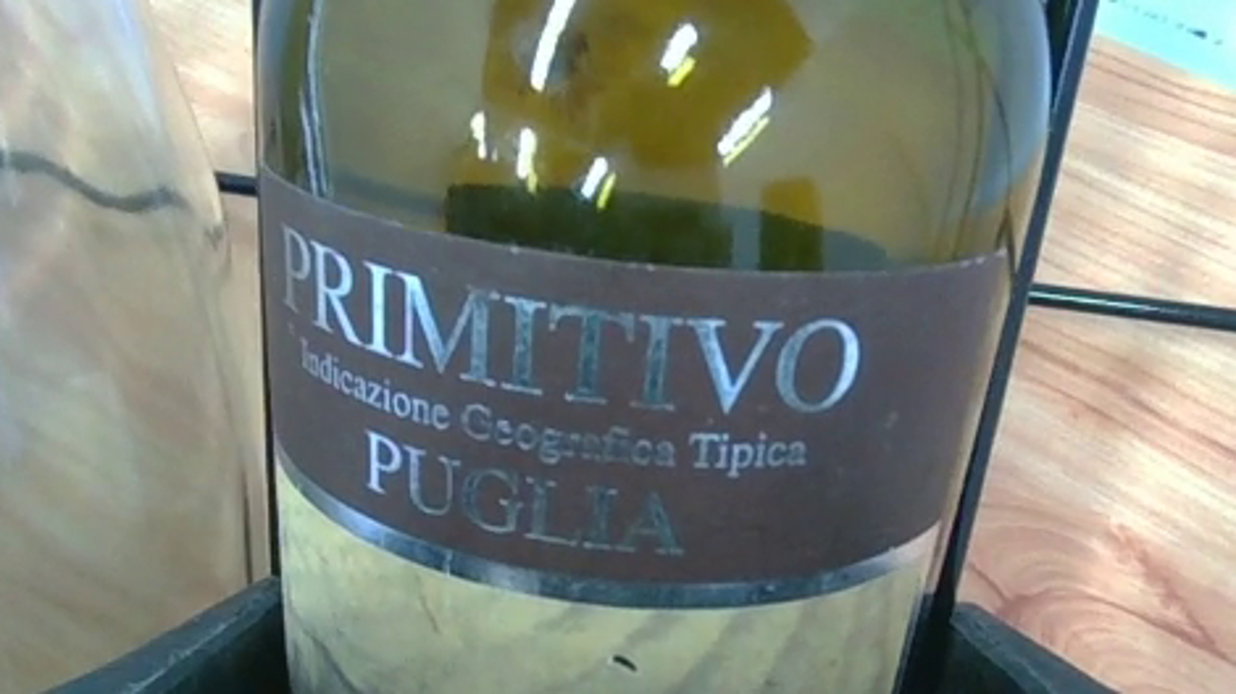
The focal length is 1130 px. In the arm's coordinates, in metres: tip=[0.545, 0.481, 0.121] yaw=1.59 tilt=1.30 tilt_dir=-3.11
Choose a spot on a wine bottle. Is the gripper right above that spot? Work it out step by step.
Wine bottle: pixel (640, 169)
Going straight down, the gripper lands at: (619, 613)
Gap right in the image ≈ 0.009 m
Gap up in the image ≈ 0.007 m
Image right, in the arm's axes = (cos(yaw), sin(yaw)) = (cos(1.59), sin(1.59)) = (-0.019, 1.000)
Image up, in the arm's axes = (-sin(yaw), cos(yaw)) = (-1.000, -0.019)
Move = gap right · image right + gap up · image up = 0.009 · (-0.019, 1.000) + 0.007 · (-1.000, -0.019) = (-0.007, 0.009) m
Target = tip + move = (0.545, 0.481) + (-0.007, 0.009) = (0.538, 0.490) m
Distance to move = √((-0.007)² + 0.009²) = 0.011 m
Lined up (within 0.02 m)? 0.011 < 0.02, so yes
